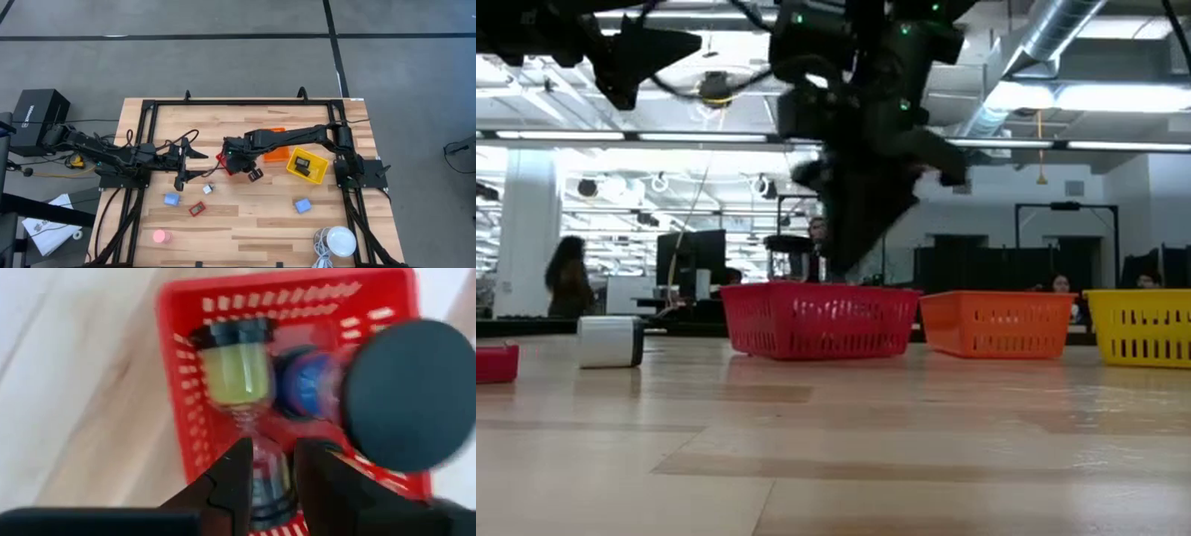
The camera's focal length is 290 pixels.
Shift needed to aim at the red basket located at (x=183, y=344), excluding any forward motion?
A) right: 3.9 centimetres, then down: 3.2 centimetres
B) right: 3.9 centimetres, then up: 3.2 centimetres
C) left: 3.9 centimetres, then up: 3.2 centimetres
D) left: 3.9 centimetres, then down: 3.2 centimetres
C
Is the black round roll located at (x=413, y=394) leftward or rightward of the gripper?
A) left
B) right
B
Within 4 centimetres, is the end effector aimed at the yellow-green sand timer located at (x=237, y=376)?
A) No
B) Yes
B
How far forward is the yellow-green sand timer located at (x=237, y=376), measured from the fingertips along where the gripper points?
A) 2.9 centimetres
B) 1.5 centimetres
A
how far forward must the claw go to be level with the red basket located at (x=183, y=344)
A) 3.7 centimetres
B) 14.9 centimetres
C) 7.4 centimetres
A
